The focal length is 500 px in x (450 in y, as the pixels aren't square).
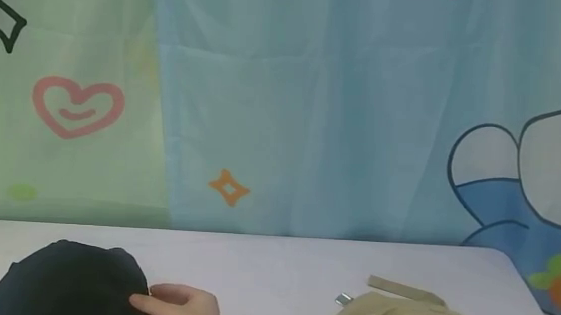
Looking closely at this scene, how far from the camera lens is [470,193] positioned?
2.581 feet

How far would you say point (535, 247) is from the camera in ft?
2.399

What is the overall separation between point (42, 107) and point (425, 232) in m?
0.607

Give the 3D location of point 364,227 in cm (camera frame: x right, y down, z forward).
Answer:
(12.6, 12.1, 79.3)

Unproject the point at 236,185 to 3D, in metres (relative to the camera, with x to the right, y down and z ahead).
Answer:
(-0.064, 0.046, 0.725)

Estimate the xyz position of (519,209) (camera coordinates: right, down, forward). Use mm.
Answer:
(316, 80, 735)

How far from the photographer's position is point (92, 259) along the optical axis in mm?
570

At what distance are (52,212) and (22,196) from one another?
0.055 meters

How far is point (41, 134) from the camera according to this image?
66.5 cm

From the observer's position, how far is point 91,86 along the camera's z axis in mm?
630

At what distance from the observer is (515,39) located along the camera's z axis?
61.3cm

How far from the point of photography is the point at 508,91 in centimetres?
65.6

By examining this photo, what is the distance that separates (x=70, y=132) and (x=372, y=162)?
1.385 ft

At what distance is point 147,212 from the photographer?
76.3 centimetres

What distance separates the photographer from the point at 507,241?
2.628 feet

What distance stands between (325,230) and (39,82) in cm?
48.2
